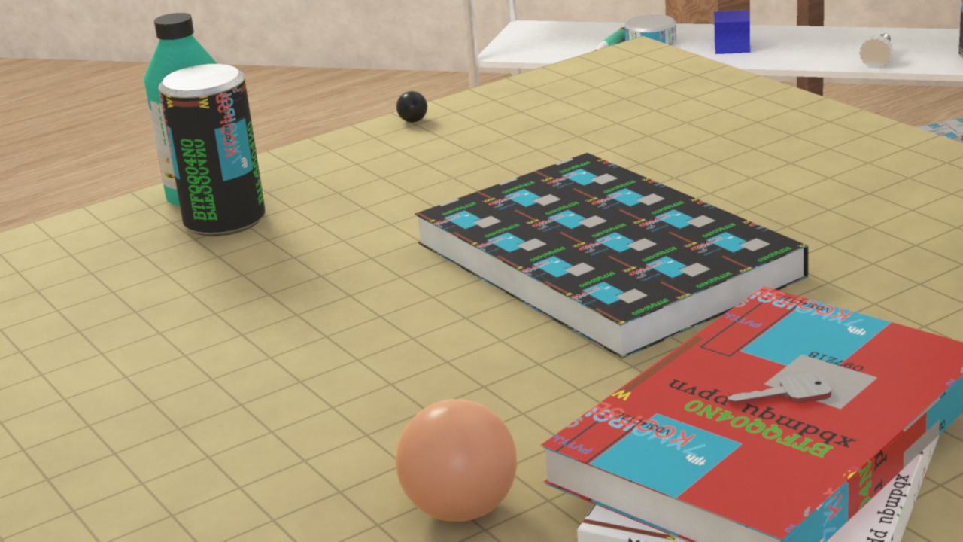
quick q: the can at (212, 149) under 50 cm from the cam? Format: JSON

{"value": false}

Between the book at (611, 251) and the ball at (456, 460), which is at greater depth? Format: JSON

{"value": "book"}

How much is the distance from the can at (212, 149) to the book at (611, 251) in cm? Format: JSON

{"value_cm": 32.4}

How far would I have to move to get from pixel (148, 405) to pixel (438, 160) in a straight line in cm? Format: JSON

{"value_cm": 41.9}

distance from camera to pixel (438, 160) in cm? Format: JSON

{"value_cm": 136.5}

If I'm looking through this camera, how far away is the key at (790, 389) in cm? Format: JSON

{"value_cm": 88.7}

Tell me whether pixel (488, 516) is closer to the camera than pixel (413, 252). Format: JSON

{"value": true}

